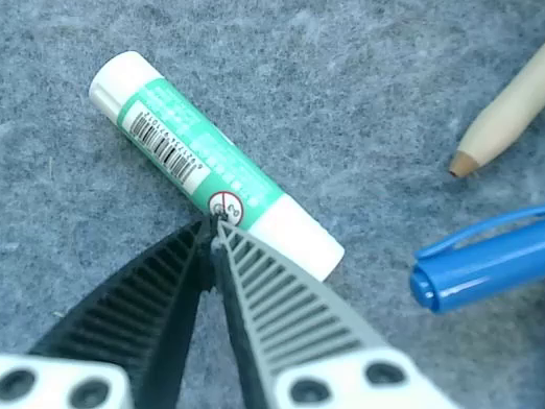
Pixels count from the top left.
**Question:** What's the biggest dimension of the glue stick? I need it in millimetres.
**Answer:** 94 millimeters

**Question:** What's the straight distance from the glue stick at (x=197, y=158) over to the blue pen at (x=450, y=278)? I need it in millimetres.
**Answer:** 74 millimeters

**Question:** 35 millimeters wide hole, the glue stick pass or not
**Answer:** yes

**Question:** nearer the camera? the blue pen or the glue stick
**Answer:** the blue pen

